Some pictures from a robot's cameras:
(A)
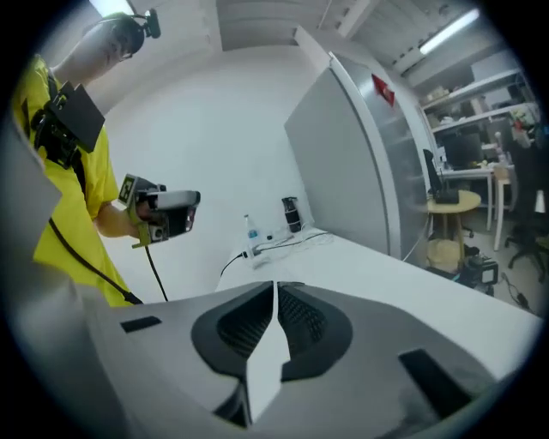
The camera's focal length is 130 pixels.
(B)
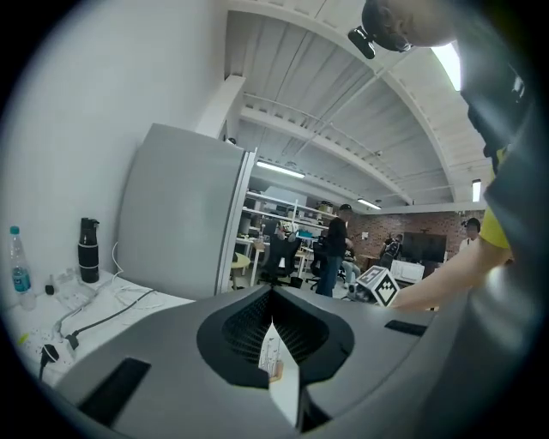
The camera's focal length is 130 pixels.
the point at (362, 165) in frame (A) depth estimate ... 40.7cm
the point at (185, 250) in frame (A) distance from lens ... 81.1cm
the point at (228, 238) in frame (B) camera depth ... 56.9cm
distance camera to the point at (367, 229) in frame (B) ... 440.5cm
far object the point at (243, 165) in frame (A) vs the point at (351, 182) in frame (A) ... the point at (243, 165) in frame (A)
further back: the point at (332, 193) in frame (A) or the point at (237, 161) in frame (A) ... the point at (237, 161) in frame (A)
